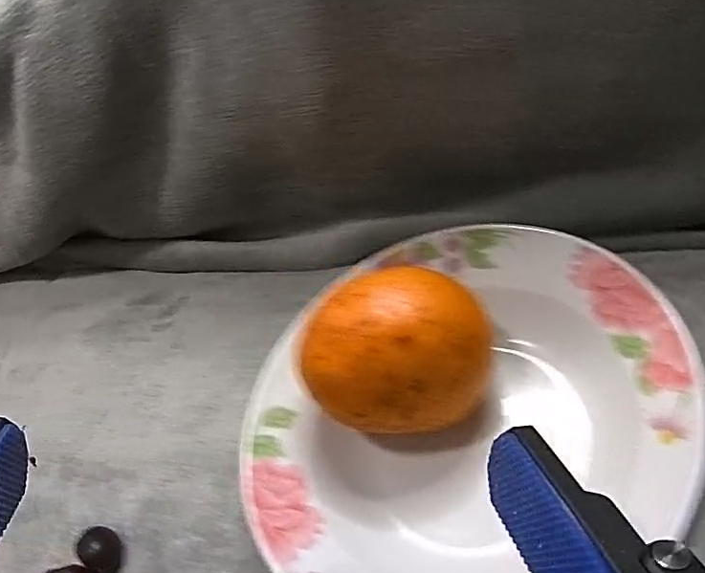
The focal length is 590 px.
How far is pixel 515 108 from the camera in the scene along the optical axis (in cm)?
22.4

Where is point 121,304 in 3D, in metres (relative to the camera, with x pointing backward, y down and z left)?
(-0.343, 0.012, 0.141)

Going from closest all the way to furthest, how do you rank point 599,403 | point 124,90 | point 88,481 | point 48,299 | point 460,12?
point 460,12, point 599,403, point 124,90, point 88,481, point 48,299

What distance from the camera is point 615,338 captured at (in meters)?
0.221

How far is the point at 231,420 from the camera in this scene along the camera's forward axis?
27.6 cm

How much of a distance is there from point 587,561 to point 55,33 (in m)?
0.271

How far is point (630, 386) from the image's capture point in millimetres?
209

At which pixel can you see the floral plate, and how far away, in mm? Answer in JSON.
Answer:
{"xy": [665, 483], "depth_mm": 177}

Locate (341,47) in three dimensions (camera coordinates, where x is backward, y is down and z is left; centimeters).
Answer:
(-20.6, -8.8, 0.2)

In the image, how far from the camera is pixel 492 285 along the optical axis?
10.05 inches

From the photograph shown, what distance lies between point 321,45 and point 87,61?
0.110m

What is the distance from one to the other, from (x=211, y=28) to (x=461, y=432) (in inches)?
7.56

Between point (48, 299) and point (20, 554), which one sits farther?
point (48, 299)

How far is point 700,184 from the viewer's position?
0.770 feet

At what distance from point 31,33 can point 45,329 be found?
0.204m

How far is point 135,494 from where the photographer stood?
26.4cm

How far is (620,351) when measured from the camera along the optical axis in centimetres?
21.8

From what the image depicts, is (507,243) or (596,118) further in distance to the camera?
(507,243)
